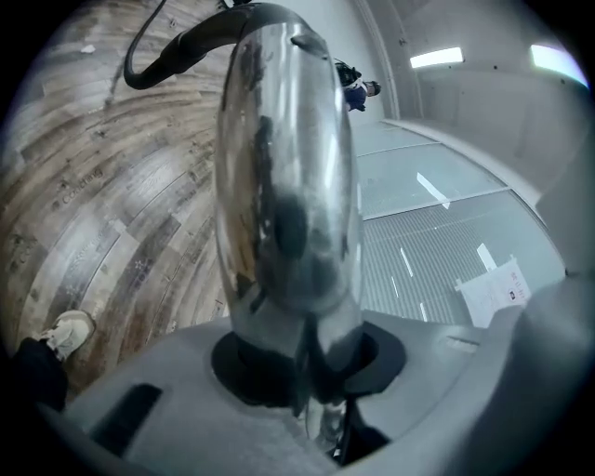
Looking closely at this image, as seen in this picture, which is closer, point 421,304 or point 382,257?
point 421,304

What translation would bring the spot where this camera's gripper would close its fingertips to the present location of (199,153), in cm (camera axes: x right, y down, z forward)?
(-72.6, -62.8, 65.8)

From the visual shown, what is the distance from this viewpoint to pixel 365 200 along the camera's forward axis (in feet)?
3.34

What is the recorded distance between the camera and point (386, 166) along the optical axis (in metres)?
1.25

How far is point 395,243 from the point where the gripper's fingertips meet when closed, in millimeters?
792

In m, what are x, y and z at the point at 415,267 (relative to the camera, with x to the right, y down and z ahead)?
(0.563, 0.157, 0.585)

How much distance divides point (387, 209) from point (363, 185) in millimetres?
382

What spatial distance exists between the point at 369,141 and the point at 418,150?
0.82m

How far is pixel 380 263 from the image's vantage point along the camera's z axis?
26.40 inches

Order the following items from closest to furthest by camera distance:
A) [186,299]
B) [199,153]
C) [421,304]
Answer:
[421,304] < [186,299] < [199,153]

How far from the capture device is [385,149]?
1.54 meters

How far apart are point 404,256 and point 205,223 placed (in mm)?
1167

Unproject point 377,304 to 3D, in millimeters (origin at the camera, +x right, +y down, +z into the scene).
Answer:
(340, 309, 553)

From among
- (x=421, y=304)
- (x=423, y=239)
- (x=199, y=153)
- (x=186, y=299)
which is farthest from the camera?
(x=199, y=153)

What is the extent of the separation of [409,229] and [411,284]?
0.35 meters

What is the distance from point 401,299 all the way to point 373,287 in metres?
0.14

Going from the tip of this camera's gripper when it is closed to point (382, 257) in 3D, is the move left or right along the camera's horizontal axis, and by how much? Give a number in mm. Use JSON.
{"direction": "right", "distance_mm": 418}

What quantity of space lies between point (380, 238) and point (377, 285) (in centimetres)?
29.1

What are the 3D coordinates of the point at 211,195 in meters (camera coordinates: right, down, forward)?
(-0.629, -0.280, 0.855)

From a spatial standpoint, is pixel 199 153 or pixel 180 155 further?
pixel 199 153

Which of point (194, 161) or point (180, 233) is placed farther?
point (194, 161)

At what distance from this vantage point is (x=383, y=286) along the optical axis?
0.59 metres

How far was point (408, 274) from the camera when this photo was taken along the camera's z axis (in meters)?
0.58

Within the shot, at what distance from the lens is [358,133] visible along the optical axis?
94.42 inches

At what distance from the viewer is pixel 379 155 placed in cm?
145.0

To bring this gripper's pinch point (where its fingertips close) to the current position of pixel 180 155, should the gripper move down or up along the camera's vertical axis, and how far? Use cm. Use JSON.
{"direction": "up", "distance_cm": 54.4}

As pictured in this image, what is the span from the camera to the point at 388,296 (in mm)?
557
